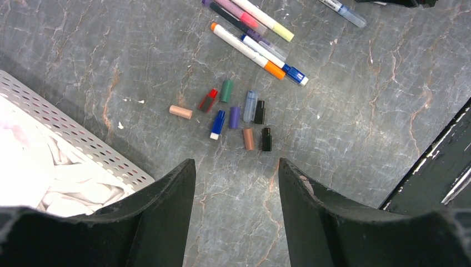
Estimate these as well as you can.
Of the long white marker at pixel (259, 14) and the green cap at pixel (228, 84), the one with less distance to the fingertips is the green cap.
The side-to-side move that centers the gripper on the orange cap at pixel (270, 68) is 47 millimetres right.
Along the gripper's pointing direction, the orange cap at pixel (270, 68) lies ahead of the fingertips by 203 millimetres.
